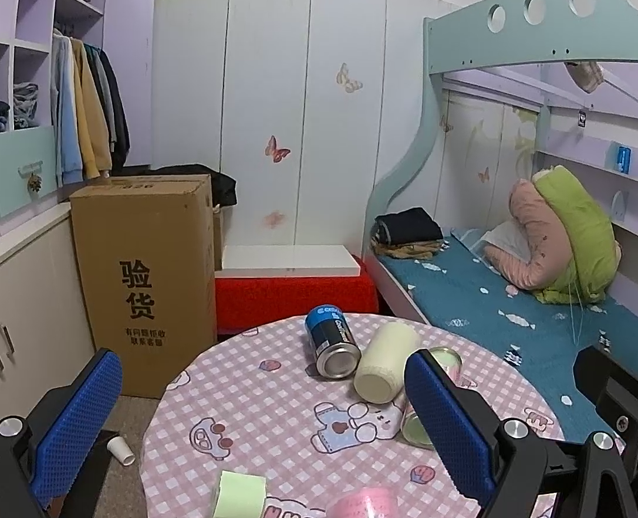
**distance the surface at (x=398, y=129) and the surface at (x=533, y=314)
Use m.**
1.12 m

**In this picture, how far from the camera is the surface at (x=533, y=314), in m?**
1.29 m

**Measure the surface at (x=372, y=122) to the surface at (x=337, y=166), straight line. Use m.**
0.30 m

**Distance of the surface at (x=523, y=322) from the lens, in m?**
1.22 m

**distance camera the surface at (x=398, y=129)
Use m.**
1.78 m

**Camera distance of the surface at (x=534, y=276), in m?**
1.41 m

**How far from the camera would you say the surface at (x=216, y=418) is, in m?**
0.41 m

**Between the surface at (x=523, y=322) and the surface at (x=216, y=418), what's the distance, in m?**
1.23 m

